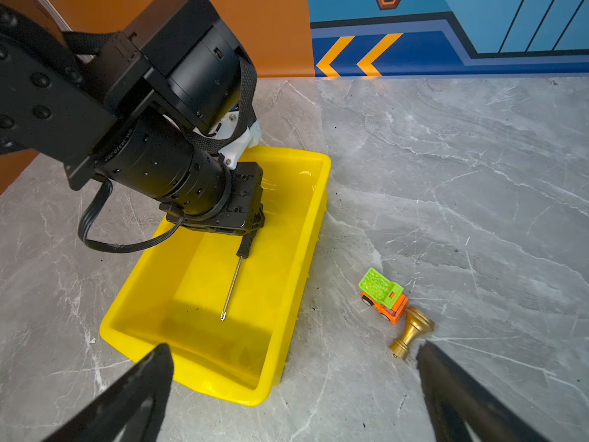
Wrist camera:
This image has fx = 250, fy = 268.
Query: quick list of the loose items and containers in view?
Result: yellow bin, screwdriver, toy truck, brass-coloured piece
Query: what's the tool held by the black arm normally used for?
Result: turning screws
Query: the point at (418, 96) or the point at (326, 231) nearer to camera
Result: The point at (326, 231).
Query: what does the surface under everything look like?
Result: grey with white marble-like veins
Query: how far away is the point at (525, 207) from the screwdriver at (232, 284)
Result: Approximately 14.3in.
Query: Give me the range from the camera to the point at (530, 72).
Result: Approximately 16.4in.
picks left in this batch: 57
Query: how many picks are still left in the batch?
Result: There are 57 picks left in the batch.
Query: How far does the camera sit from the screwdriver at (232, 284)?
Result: Approximately 12.1in.
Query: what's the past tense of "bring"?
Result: The past tense of "bring" is "brought".
